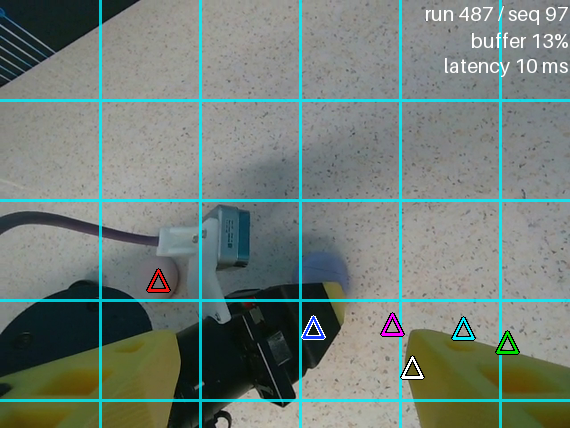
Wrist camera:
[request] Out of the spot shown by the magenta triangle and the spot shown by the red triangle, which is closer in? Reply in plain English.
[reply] Of the spot shown by the magenta triangle and the spot shown by the red triangle, the lower depth value goes to the spot shown by the magenta triangle.
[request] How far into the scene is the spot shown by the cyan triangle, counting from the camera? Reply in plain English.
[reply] From where the picture was taken, the spot shown by the cyan triangle is about 0.265 meters away.
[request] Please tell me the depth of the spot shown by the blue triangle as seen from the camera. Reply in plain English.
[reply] From where the picture was taken, the spot shown by the blue triangle is about 0.233 meters away.
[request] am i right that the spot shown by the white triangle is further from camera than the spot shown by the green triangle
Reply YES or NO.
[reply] NO
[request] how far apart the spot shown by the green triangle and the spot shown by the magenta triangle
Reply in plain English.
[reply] The distance of the spot shown by the green triangle from the spot shown by the magenta triangle is about 0.082 meters.
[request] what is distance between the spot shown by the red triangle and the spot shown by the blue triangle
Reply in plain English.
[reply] The segment joining the spot shown by the red triangle and the spot shown by the blue triangle has a length of 0.201 meters.
